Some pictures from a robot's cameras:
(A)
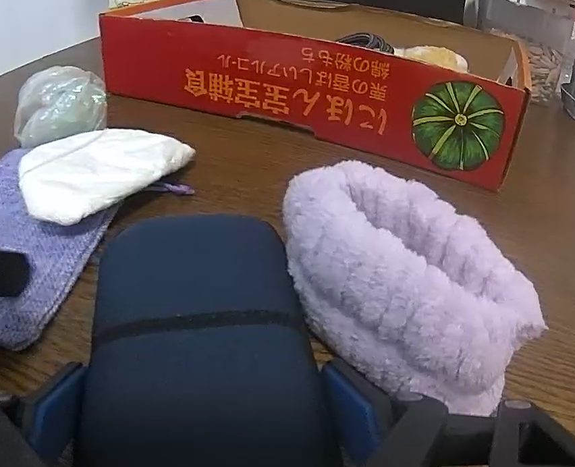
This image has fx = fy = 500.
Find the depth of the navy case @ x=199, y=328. 0.133 m.
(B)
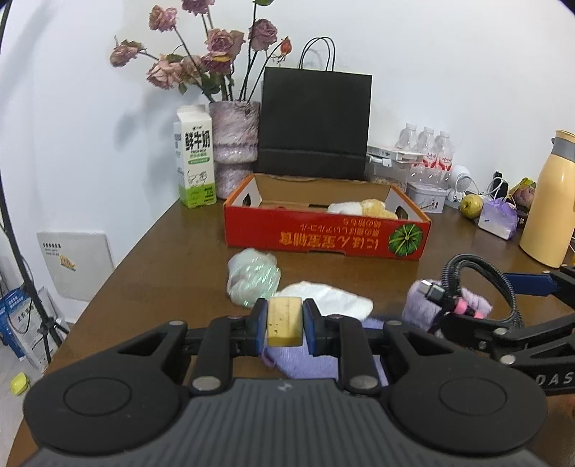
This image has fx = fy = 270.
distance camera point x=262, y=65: 0.592 m.
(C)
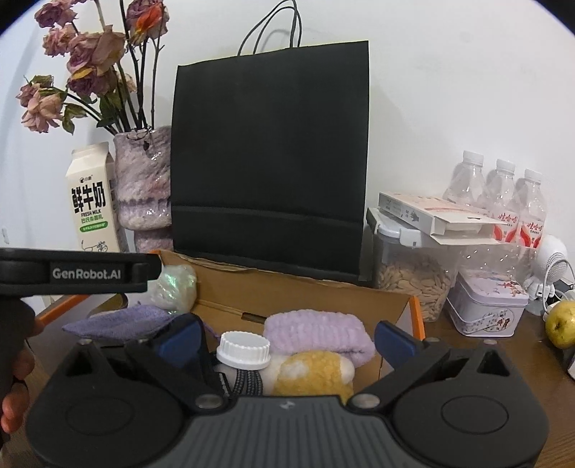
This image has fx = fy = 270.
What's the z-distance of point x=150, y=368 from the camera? 0.066 m.
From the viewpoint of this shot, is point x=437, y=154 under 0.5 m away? Yes.
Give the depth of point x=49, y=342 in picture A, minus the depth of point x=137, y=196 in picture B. -0.570 m.
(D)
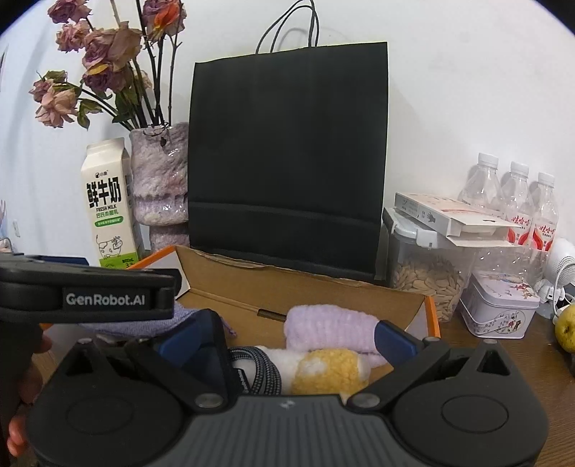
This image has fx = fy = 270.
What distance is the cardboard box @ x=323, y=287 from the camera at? 0.280 m.
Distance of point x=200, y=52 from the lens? 0.346 m.
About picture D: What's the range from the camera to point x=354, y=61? 0.213 m.
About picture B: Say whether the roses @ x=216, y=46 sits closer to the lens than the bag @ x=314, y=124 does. Yes.
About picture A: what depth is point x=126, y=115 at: 0.362 m.
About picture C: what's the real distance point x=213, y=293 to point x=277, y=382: 0.186 m.
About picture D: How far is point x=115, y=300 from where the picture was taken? 0.089 m.
